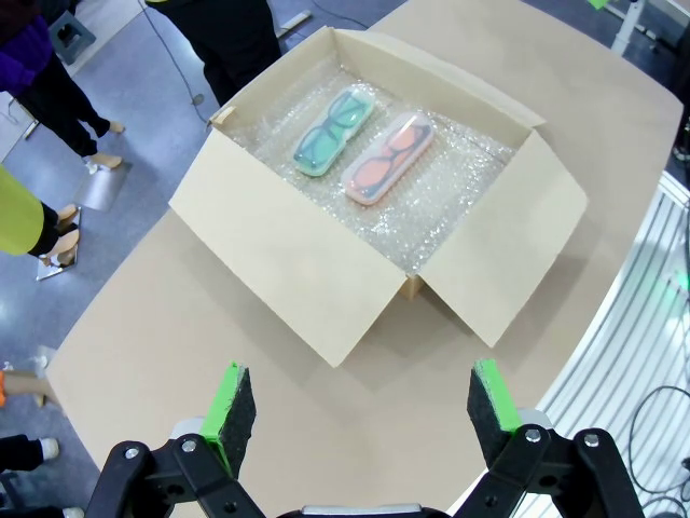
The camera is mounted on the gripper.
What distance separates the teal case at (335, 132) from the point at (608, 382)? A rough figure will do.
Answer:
Roughly 612mm.
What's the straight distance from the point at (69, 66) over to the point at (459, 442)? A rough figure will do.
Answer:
Roughly 3602mm.
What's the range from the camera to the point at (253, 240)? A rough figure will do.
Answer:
Roughly 468mm.
